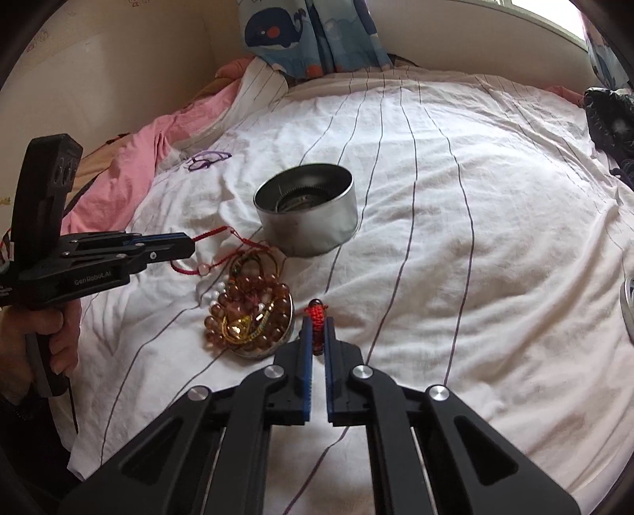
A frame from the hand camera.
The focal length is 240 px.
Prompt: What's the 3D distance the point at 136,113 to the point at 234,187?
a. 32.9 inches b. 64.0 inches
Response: a.

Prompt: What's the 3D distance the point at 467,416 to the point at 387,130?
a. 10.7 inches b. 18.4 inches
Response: b.

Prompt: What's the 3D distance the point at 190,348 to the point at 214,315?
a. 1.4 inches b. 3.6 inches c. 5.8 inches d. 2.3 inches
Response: a.

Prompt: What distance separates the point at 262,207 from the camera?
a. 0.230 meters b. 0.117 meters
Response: a.

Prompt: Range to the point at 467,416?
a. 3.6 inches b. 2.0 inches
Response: b.

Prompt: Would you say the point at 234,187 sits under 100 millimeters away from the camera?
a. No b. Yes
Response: a.

